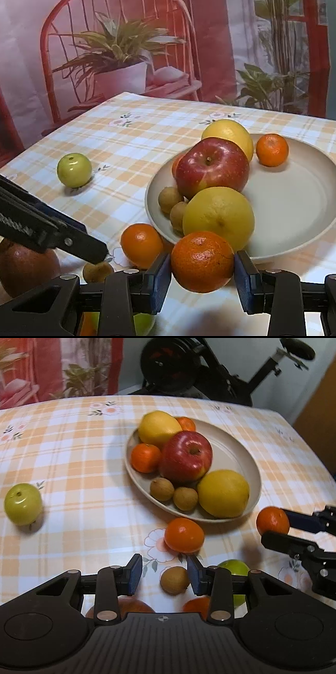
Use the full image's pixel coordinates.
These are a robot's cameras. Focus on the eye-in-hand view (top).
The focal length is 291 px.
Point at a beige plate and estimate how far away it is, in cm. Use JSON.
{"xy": [305, 186], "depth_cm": 29.1}
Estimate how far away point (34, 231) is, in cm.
14.2
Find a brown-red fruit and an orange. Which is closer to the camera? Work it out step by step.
Brown-red fruit: at (25, 264), depth ≈ 19.7 cm
Orange: at (201, 261), depth ≈ 13.2 cm
Depths: 13.2 < 19.7
Closer: orange
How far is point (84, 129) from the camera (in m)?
0.53
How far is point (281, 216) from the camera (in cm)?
26.4
